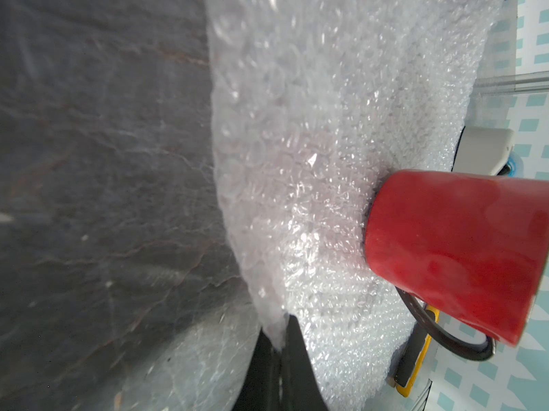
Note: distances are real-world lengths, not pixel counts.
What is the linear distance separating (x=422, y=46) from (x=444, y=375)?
73.7 cm

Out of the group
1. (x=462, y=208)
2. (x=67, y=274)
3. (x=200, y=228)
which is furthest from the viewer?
(x=462, y=208)

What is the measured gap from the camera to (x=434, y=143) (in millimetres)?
200

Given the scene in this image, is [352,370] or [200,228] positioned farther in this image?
[352,370]

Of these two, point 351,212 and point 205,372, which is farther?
point 351,212

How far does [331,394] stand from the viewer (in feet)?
0.57

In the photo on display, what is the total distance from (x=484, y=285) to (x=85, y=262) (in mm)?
165

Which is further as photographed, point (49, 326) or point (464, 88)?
point (464, 88)

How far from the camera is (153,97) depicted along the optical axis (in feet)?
0.22

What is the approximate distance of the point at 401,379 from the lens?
0.31 m

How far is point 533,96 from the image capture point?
55.7 cm

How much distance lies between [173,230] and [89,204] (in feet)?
0.08

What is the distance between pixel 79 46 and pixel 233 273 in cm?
8.3

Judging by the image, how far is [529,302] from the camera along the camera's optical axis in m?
0.10

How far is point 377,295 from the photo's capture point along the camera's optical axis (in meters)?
0.19

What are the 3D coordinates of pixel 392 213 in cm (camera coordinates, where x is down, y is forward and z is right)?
(0.5, 14.3, 7.4)

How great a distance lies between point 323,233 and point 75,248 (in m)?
0.10

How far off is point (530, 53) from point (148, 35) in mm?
791

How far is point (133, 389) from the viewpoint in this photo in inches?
3.23

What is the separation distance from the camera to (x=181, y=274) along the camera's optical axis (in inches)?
3.32

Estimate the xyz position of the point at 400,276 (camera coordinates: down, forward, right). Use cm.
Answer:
(4.2, 14.7, 8.1)

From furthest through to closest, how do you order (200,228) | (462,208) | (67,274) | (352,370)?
1. (352,370)
2. (462,208)
3. (200,228)
4. (67,274)

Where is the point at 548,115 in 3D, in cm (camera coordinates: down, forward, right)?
(-20.0, 53.5, 64.7)
